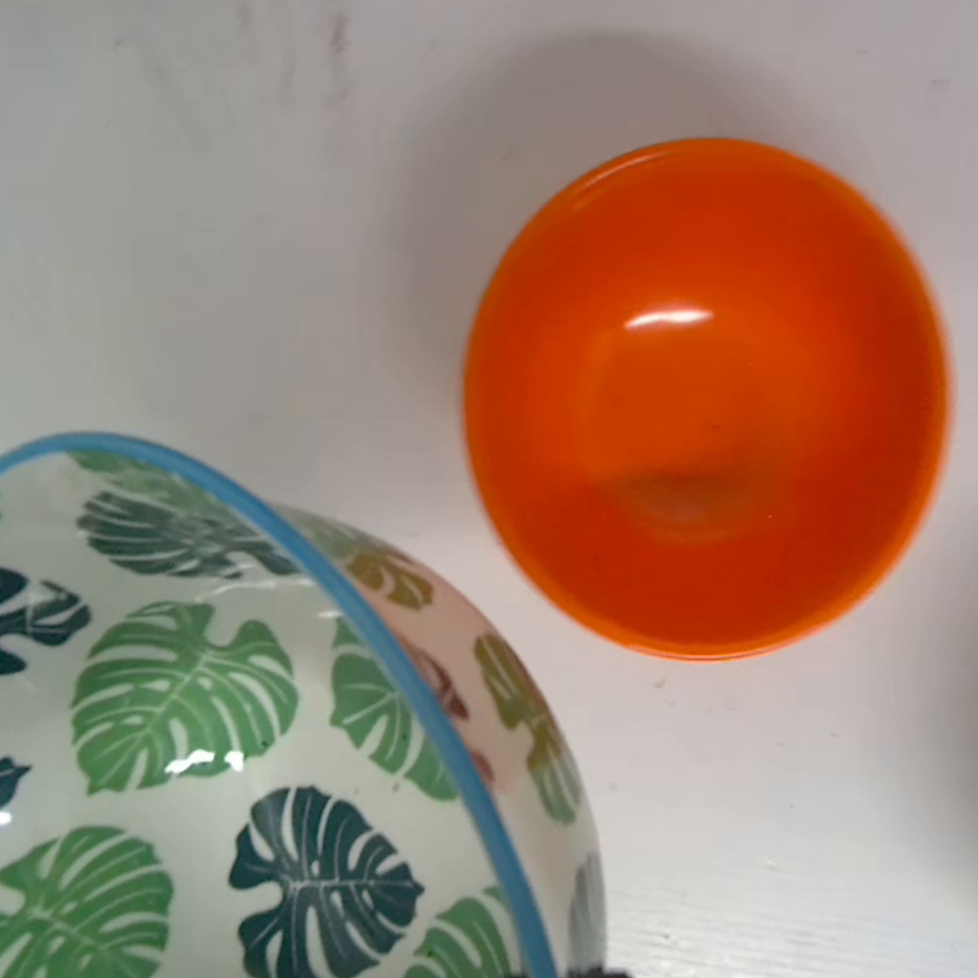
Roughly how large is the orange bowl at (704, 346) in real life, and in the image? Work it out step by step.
Physical size ≈ 10.9 cm
Opposite edges: (465, 399), (946, 399)
Size in pixels = 946 - 465 = 481 px
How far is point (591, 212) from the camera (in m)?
0.20
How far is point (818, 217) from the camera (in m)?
0.20
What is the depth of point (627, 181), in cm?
20.0
